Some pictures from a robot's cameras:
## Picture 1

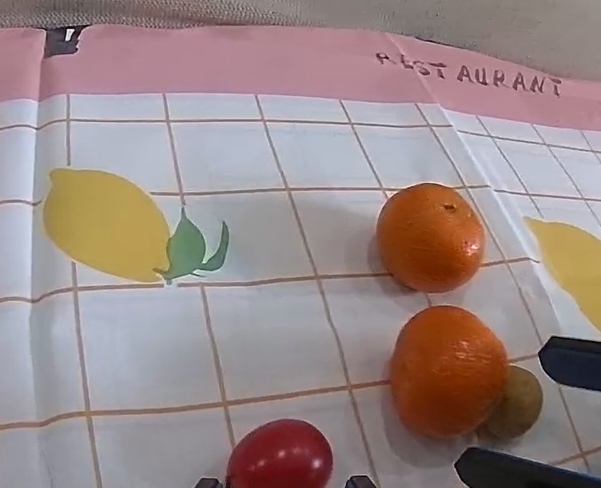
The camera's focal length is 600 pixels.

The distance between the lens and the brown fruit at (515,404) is 21.3 cm.
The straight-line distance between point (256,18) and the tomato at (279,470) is 32.0 cm.
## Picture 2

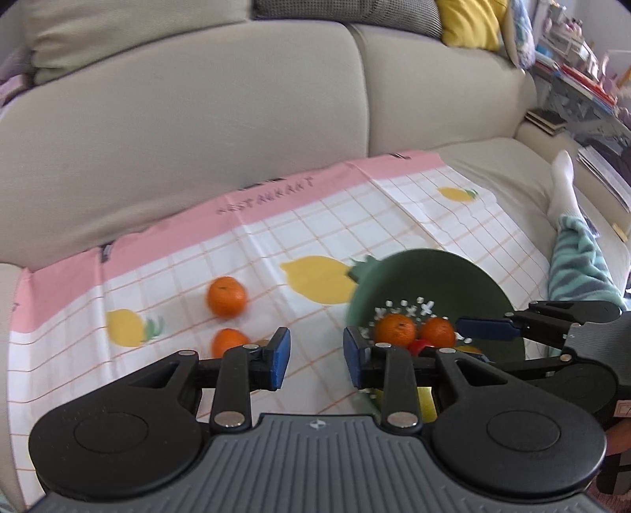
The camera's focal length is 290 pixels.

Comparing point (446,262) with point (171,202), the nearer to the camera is point (446,262).
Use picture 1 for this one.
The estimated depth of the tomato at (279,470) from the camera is 17.2 cm.
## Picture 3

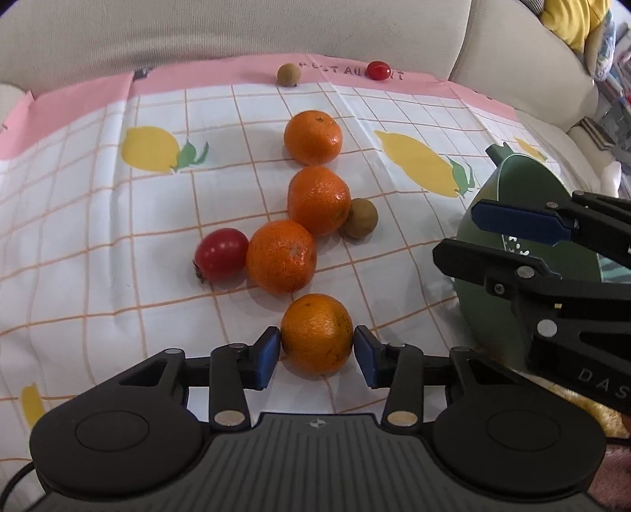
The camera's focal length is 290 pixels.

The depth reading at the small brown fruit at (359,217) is 20.1 cm.
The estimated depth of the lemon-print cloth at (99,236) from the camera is 16.1 cm.
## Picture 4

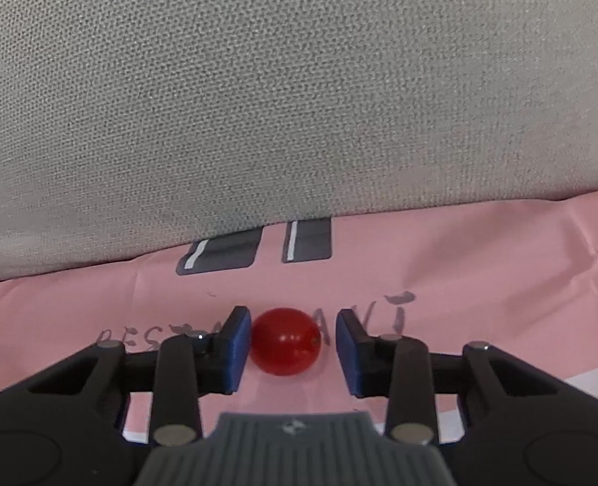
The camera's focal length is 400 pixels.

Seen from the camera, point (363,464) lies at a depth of 5.0 cm.
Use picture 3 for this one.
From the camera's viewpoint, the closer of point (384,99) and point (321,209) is point (321,209).
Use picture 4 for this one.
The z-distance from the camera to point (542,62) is 14.5 cm.
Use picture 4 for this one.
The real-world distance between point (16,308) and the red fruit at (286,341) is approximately 20.5 cm.
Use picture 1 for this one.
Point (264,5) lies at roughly 39.4 cm from the camera.
